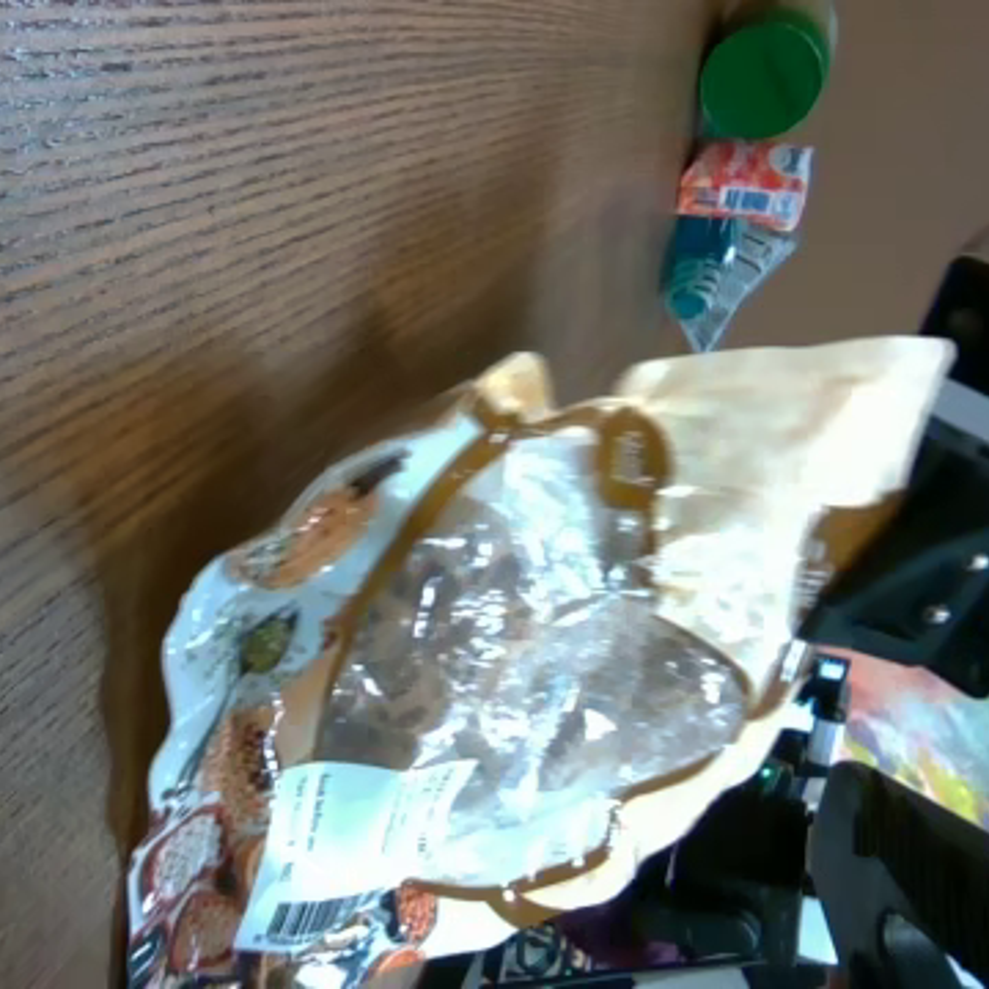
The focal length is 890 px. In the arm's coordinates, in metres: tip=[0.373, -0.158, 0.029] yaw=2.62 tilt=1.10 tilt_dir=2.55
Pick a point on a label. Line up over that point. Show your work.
Label: pixel (333, 842)
Spot straight below the gripper: (37, 675)
Error right in the image ≈ 0.032 m
Error up in the image ≈ -0.051 m
Image right, in the arm's axes = (cos(yaw), sin(yaw)) = (cos(2.62), sin(2.62)) = (-0.867, 0.498)
Image up, in the arm's axes = (-sin(yaw), cos(yaw)) = (-0.498, -0.867)
Move = error right × image right + error up × image up = 0.032 × (-0.867, 0.498) + (-0.051) × (-0.498, -0.867) = (-0.002, 0.060) m
New position = tip + move = (0.373, -0.158) + (-0.002, 0.060) = (0.371, -0.098) m
Distance to move = √((-0.002)² + 0.060²) = 0.060 m
Lined up already (within 0.02 m)? 0.060 ≥ 0.02, so no
